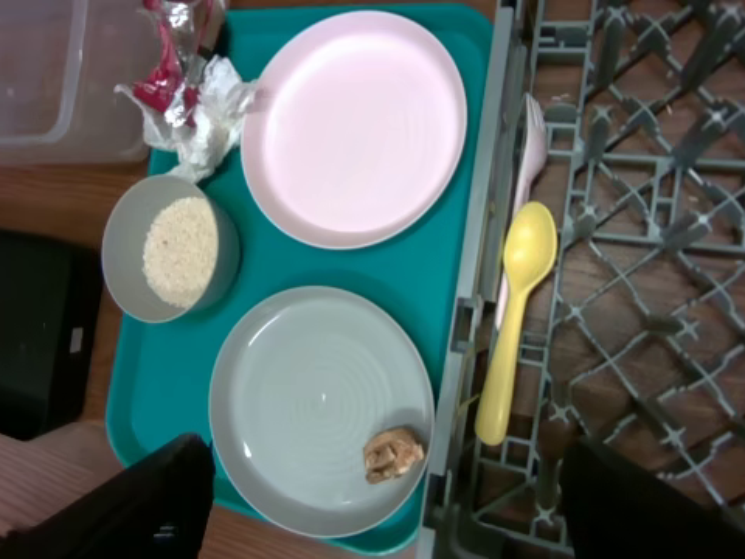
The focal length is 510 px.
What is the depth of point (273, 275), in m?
0.419
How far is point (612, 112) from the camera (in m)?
0.336
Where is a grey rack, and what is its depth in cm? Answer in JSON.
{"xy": [728, 204], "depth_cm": 30.1}
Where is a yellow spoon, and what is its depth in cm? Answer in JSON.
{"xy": [533, 238], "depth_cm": 30.5}
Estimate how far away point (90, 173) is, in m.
0.499
